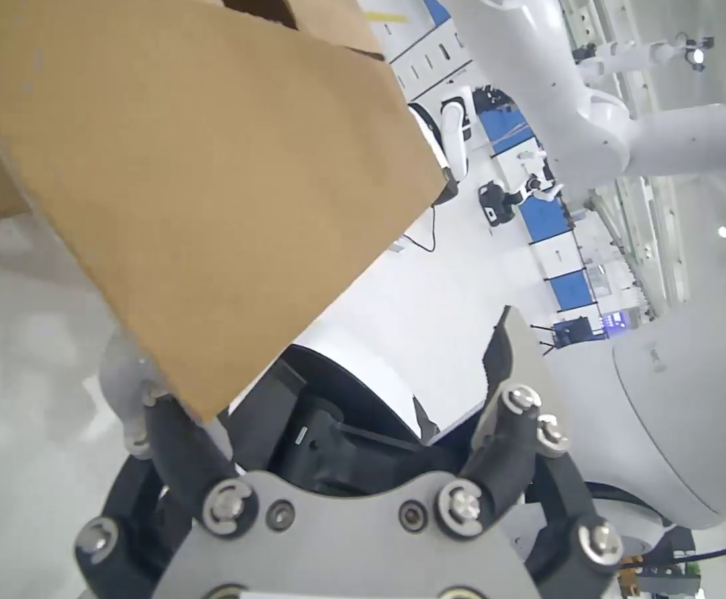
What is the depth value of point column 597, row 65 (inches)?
58.7 inches
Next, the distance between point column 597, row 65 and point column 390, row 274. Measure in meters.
1.470 meters
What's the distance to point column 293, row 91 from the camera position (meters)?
0.145 meters
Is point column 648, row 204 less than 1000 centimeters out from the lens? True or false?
true
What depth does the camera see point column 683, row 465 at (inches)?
11.3 inches
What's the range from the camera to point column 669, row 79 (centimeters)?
395.8 centimeters
